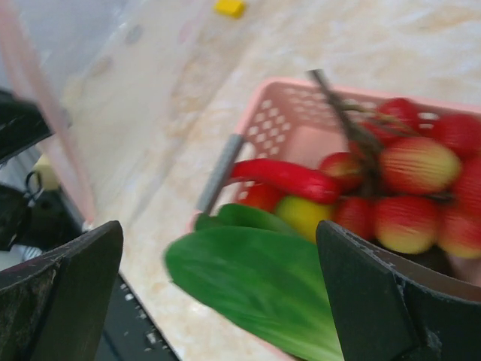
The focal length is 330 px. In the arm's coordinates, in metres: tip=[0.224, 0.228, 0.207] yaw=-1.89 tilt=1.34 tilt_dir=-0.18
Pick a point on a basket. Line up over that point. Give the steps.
Basket: pixel (286, 131)
Going straight down, the gripper lands at: (272, 255)
Error right in the picture ≈ -0.014 m, ignoring height (the point only appears right of the landing spot because of the viewpoint)
Error up in the picture ≈ 0.155 m
Picture right, in the arm's axes = (cos(yaw), sin(yaw)) = (cos(-1.89), sin(-1.89)) = (-0.314, -0.949)
Picture up, in the arm's axes = (-sin(yaw), cos(yaw)) = (0.949, -0.314)
Move = error right × picture right + error up × picture up = -0.014 × (-0.314, -0.949) + 0.155 × (0.949, -0.314) = (0.151, -0.035) m
Goal = tip + move = (0.224, 0.228) + (0.151, -0.035) = (0.375, 0.193) m
Distance to move = √(0.151² + (-0.035)²) = 0.155 m
Lined up to begin with (within 0.02 m)? 0.155 ≥ 0.02, so no
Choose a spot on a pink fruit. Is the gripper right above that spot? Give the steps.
Pink fruit: pixel (418, 162)
Going straight down, the gripper lands at: (272, 255)
Error right in the picture ≈ 0.091 m
Error up in the picture ≈ 0.048 m
Picture right, in the arm's axes = (cos(yaw), sin(yaw)) = (cos(-1.89), sin(-1.89)) = (-0.314, -0.949)
Picture up, in the arm's axes = (-sin(yaw), cos(yaw)) = (0.949, -0.314)
Move = error right × picture right + error up × picture up = 0.091 × (-0.314, -0.949) + 0.048 × (0.949, -0.314) = (0.017, -0.101) m
Goal = tip + move = (0.224, 0.228) + (0.017, -0.101) = (0.241, 0.127) m
Distance to move = √(0.017² + (-0.101)²) = 0.102 m
Lined up (within 0.02 m)? 0.102 ≥ 0.02, so no
